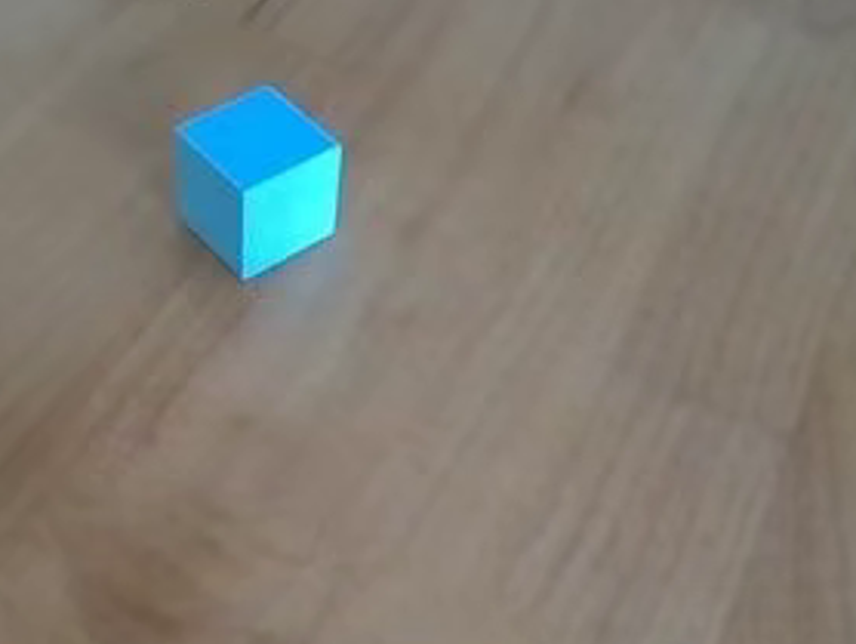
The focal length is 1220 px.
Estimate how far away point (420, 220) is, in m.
0.330
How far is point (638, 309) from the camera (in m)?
0.314
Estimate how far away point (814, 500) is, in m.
0.280
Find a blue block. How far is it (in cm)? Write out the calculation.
Position in the image: (257, 161)
Endpoints: (183, 217), (337, 140)
Apparent span = √((337 - 183)² + (217 - 140)²) = 172 px
Real span ≈ 4.5 cm
Distance = focal length × real span / apparent span = 1220 × 4.5 / 172 = 31.9 cm
